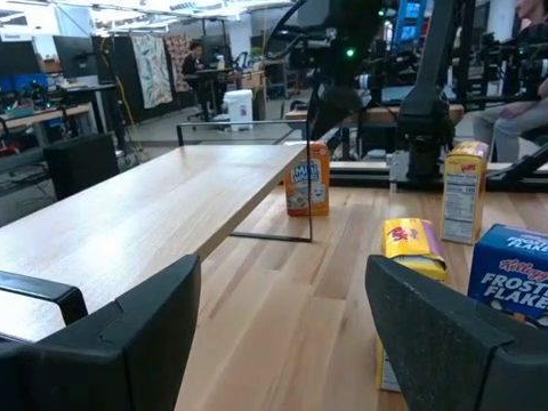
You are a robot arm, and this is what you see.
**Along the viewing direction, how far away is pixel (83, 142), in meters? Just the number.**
3.11

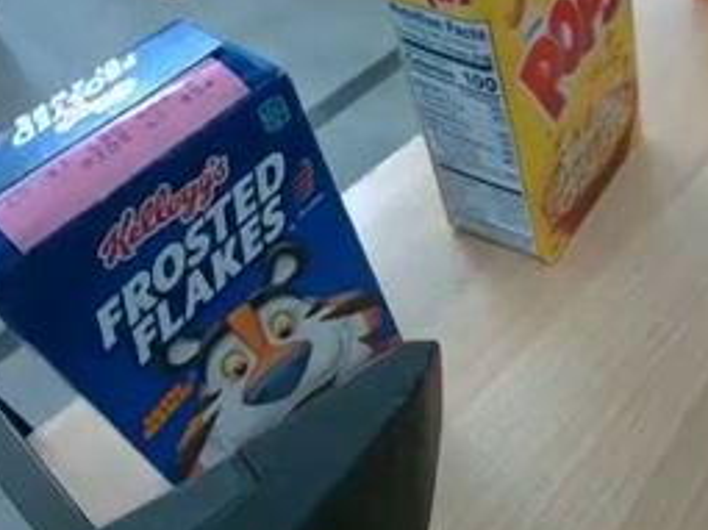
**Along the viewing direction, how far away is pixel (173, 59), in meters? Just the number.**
0.21

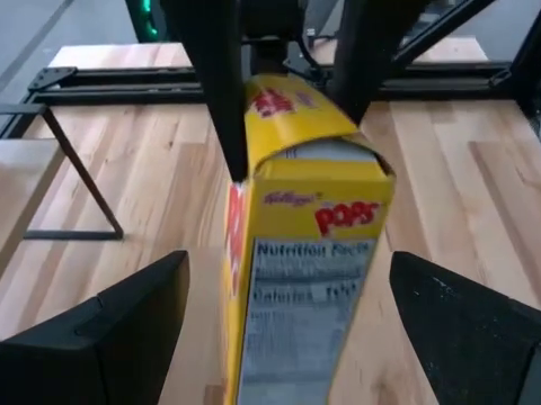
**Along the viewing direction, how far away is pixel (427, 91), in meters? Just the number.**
0.54

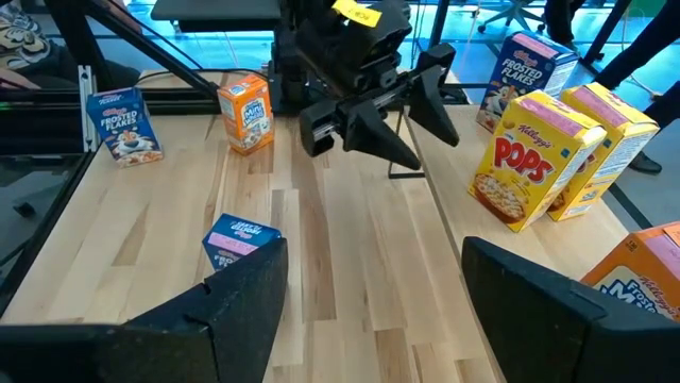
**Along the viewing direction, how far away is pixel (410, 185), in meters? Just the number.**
0.61

